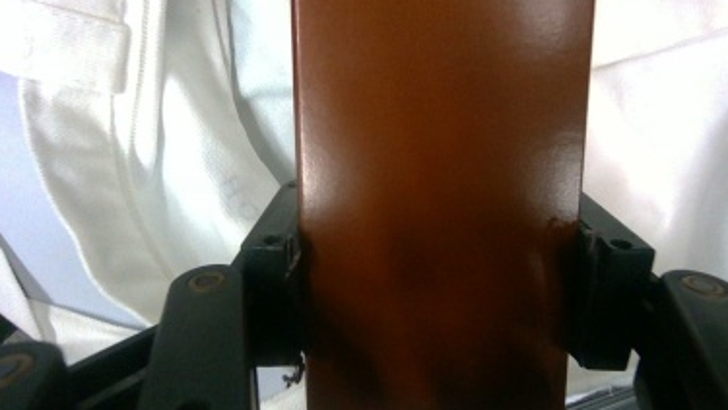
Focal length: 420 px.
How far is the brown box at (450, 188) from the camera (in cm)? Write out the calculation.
True span ≈ 5.2 cm
Opposite edges: (299, 188), (579, 188)
Span in pixels = 579 - 299 = 280 px
Distance from the camera = focal length · true span / span in pixels = 420 · 5.2 / 280 = 7.8 cm
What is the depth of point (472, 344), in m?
0.082
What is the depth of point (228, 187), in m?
0.172
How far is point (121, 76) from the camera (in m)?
0.149
